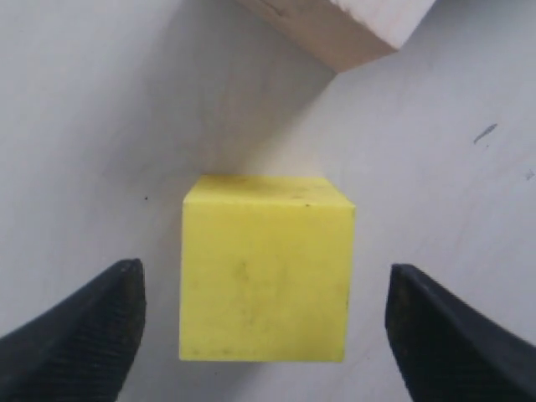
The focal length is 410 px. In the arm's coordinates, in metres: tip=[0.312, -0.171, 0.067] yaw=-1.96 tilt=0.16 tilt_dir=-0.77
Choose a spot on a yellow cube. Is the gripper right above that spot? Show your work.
Yellow cube: at (266, 240)
Going straight down, the gripper lands at: (267, 265)
Offset right in the image ~ -0.001 m
Offset up in the image ~ 0.008 m
Image right, in the arm's axes = (cos(yaw), sin(yaw)) = (cos(-1.96), sin(-1.96)) = (-0.379, -0.925)
Image up, in the arm's axes = (-sin(yaw), cos(yaw)) = (0.925, -0.379)
Move = offset right * image right + offset up * image up = -0.001 * (-0.379, -0.925) + 0.008 * (0.925, -0.379) = (0.008, -0.002) m
Goal = tip + move = (0.312, -0.171) + (0.008, -0.002) = (0.320, -0.173) m
Length of the move = sqrt(0.008**2 + (-0.002)**2) = 0.008 m
Lined up (within 0.02 m)? 0.008 < 0.02, so yes
